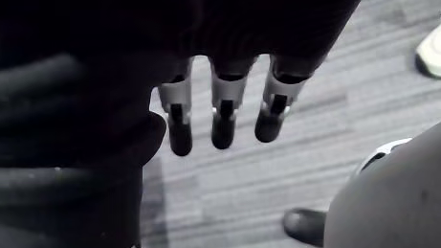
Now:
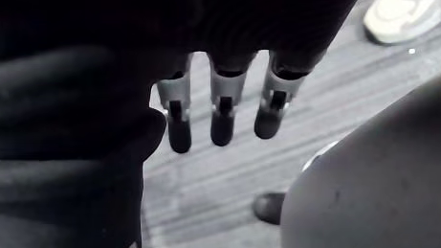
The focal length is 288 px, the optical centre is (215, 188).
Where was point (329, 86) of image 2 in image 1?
[374, 111]
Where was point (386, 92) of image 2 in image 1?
[433, 124]
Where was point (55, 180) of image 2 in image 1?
on the gripper
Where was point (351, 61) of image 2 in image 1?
[399, 89]
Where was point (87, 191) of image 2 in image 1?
on the gripper
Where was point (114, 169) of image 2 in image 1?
on the gripper
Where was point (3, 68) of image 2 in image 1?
on the gripper
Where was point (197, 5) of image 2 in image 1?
on the gripper
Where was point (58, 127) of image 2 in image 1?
on the gripper
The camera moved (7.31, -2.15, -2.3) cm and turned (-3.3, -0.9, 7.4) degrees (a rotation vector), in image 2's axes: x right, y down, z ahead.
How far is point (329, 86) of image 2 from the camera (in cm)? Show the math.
Match in image 1: (374, 111)
Lens distortion: small
Corrected for the turn = (374, 111) rotated by (3.3, 0.9, -7.4) degrees = (370, 71)
Parallax in x = 370 - 329 = 41 px
Pixels from centre = 370 - 215 = 155 px
Depth = (focal length · move right - pixels from centre · move ahead) / parallax = (288 · 7.31 - 155 · (-2.3)) / 41 = (2105.28 - (-356.5)) / 41 = 2461.78 / 41 = 60.0 cm
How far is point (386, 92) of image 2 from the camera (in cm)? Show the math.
Match in image 1: (433, 124)
Lens distortion: small
Corrected for the turn = (433, 124) rotated by (3.3, 0.9, -7.4) degrees = (433, 77)
Parallax in x = 433 - 386 = 47 px
Pixels from centre = 433 - 215 = 218 px
Depth = (focal length · move right - pixels from centre · move ahead) / parallax = (288 · 7.31 - 218 · (-2.3)) / 47 = (2105.28 - (-501.4)) / 47 = 2606.68 / 47 = 55.5 cm
